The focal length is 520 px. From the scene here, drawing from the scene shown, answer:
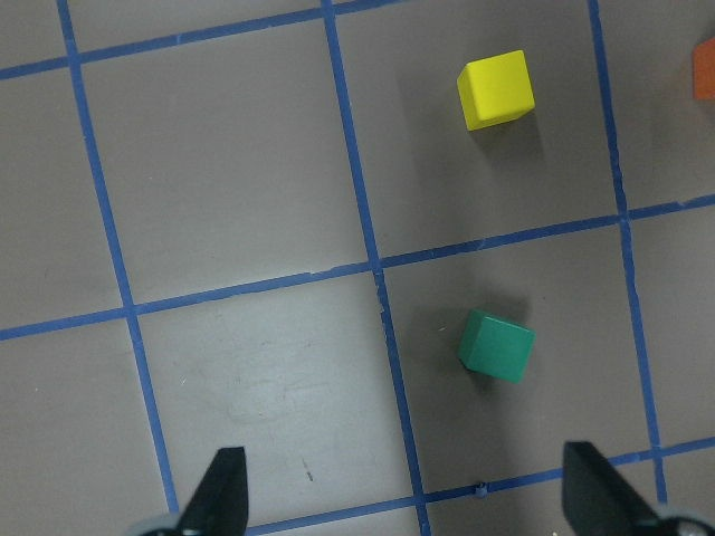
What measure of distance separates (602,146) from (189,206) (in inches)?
15.51

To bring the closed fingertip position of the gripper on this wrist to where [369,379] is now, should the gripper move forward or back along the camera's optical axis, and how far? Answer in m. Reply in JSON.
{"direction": "forward", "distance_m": 0.343}

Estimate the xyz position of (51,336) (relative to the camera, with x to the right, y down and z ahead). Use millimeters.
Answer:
(-295, 64, 495)

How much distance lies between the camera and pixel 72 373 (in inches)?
19.60

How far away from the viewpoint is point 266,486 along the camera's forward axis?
50.9cm

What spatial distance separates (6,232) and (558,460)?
1.887ft

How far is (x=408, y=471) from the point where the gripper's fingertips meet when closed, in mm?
379

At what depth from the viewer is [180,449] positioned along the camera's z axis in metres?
0.505

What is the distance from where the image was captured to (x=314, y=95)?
18.97 inches

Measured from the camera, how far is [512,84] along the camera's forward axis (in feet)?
1.429

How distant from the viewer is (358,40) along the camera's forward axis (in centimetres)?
47.9

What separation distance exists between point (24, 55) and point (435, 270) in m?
0.431

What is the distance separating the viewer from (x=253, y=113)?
1.582 ft

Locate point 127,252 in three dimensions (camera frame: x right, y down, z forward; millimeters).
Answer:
(-220, -16, 490)

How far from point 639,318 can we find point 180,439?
46.2cm

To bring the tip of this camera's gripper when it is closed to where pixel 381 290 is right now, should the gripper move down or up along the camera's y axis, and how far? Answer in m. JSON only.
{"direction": "up", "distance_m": 0.038}

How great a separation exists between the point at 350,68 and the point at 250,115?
0.335 ft

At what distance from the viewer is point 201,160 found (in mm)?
485

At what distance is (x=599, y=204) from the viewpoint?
0.494 metres

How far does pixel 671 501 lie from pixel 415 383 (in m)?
0.287

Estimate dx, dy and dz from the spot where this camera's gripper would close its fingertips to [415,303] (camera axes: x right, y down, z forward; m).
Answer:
(0.040, -0.026, 0.338)

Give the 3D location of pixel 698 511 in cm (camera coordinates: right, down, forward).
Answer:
(34.1, 24.4, 51.9)
